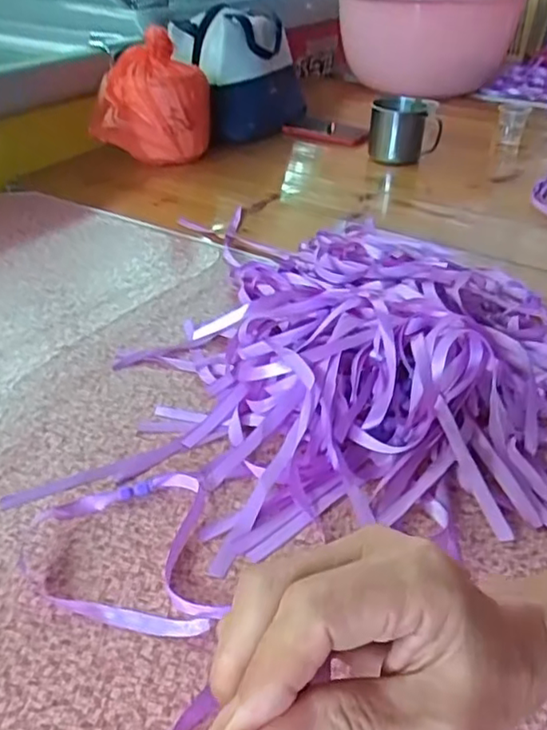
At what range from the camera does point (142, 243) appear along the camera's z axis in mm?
681

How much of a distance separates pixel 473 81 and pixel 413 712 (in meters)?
1.435

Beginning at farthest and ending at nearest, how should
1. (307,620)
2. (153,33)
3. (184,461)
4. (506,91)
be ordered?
(506,91), (153,33), (184,461), (307,620)

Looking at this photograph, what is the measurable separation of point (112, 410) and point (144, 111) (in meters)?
0.549

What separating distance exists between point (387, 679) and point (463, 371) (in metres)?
0.252

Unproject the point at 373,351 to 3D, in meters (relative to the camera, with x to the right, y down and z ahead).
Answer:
(0.071, -0.009, 0.437)

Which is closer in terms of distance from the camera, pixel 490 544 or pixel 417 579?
pixel 417 579

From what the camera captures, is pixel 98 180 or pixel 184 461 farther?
pixel 98 180

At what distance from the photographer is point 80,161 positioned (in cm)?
87.7

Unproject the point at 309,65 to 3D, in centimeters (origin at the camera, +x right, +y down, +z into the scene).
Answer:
(7.9, -65.9, 136.6)

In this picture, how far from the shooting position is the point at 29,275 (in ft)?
2.032

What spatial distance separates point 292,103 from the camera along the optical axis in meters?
1.061

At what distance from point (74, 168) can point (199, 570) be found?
0.696 metres

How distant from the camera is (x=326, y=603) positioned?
18.1 centimetres

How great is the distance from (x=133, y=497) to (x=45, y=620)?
8.9cm

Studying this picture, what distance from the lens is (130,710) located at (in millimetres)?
286

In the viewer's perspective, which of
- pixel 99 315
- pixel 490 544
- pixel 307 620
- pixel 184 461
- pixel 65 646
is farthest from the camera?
pixel 99 315

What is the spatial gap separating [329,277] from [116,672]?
357 mm

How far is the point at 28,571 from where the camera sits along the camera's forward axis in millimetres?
347

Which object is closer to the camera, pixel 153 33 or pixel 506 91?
pixel 153 33

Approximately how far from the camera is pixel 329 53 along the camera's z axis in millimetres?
1366

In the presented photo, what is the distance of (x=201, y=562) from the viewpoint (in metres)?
0.352

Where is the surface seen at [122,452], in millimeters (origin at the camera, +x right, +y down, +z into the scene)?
(-103, 60, 423)
